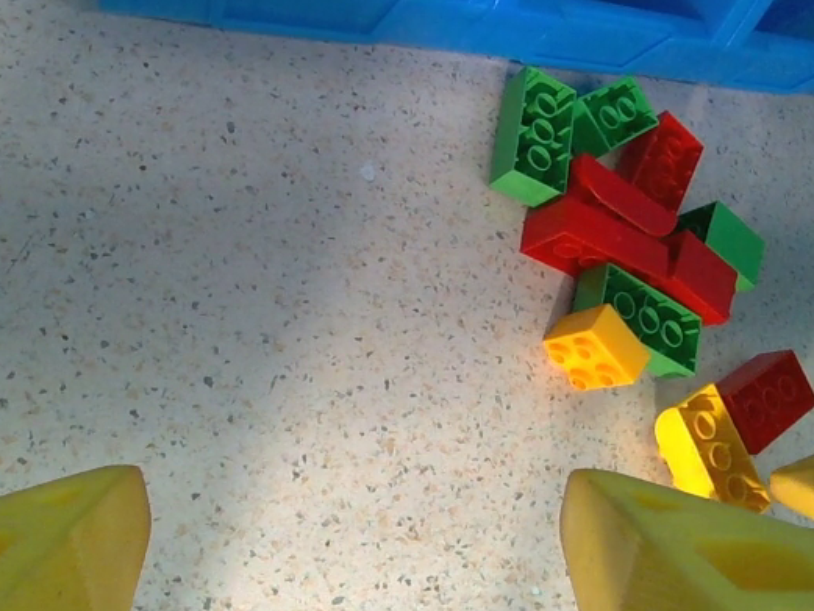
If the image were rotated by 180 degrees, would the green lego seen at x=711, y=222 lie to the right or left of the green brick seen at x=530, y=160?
left

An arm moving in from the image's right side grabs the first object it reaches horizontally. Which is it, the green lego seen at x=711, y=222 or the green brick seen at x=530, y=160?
the green lego

